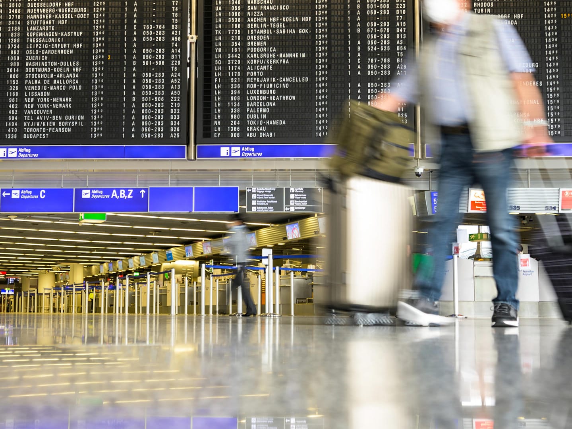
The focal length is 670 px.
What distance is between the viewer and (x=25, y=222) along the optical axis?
18.3 meters

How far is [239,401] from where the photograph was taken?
0.72m

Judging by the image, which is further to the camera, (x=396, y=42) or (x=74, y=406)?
(x=396, y=42)

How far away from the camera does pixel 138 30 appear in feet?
29.6

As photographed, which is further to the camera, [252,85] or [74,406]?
[252,85]

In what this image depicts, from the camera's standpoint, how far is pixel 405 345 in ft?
5.03

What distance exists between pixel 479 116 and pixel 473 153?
0.16m

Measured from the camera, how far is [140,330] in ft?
9.54

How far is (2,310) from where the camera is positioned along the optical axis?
4008 centimetres

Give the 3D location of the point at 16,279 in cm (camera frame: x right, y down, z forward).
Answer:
(-2086, 502, 5203)

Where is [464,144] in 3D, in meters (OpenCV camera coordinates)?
(0.70, -0.28, 2.64)

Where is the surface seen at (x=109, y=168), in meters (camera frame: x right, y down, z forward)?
(-2.66, -0.69, 10.11)

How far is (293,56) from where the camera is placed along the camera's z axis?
8.81 m

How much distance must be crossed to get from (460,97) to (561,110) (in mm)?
6934

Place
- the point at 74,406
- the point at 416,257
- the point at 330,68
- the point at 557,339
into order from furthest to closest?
the point at 330,68
the point at 416,257
the point at 557,339
the point at 74,406

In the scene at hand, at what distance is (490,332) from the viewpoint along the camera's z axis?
2.20m

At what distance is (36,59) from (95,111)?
3.38ft

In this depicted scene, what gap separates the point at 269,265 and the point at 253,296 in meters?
4.22

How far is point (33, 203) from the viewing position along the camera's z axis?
420 inches

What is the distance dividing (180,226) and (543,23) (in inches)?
489

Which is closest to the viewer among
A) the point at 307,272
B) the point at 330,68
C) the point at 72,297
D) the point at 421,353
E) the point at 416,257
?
the point at 421,353

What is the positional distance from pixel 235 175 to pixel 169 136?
247 centimetres
